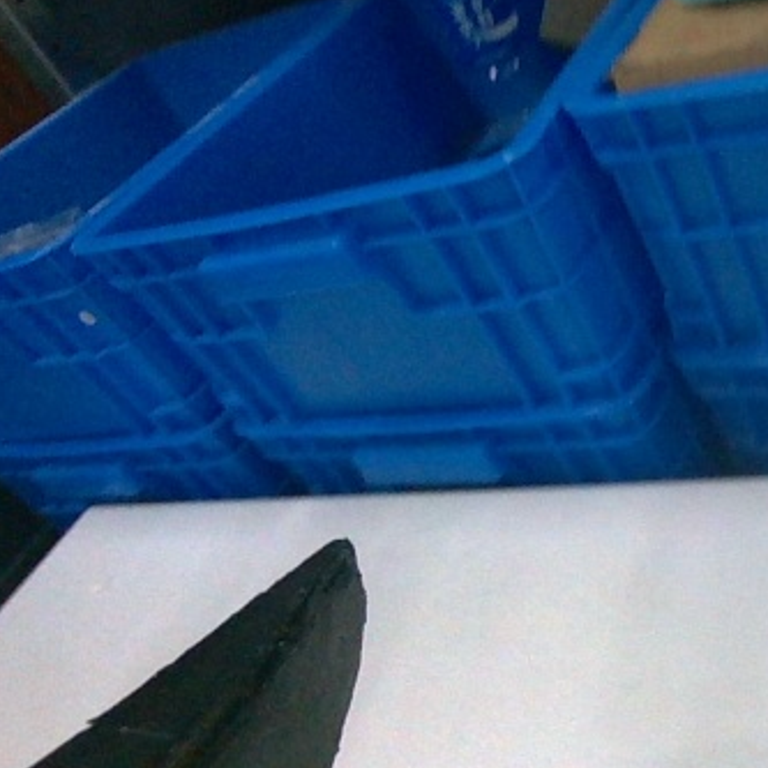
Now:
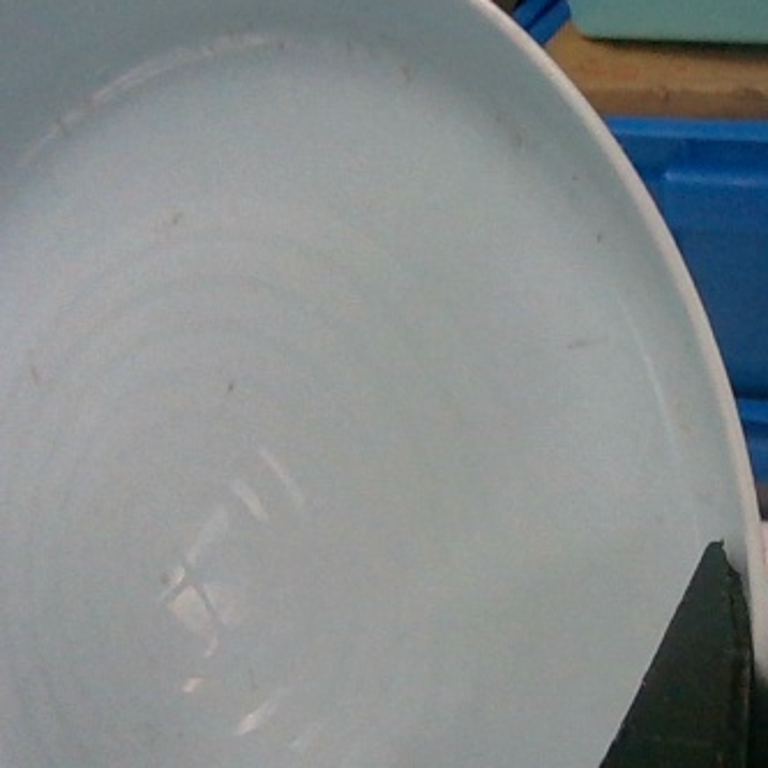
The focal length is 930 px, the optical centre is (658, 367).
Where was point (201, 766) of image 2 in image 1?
hidden
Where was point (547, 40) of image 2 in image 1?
[647, 18]
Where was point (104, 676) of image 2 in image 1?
hidden
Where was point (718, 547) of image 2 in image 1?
on the gripper
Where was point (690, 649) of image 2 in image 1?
on the gripper
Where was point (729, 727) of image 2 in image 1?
on the gripper
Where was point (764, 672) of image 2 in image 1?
on the gripper
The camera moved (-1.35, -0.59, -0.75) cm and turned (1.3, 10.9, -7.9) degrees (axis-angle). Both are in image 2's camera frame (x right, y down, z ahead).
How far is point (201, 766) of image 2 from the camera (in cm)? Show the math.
Match in image 1: hidden, so can't triangulate
Estimated depth ≈ 12.8 cm
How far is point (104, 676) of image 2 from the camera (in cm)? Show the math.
Match in image 1: hidden, so can't triangulate
Estimated depth ≈ 13.5 cm
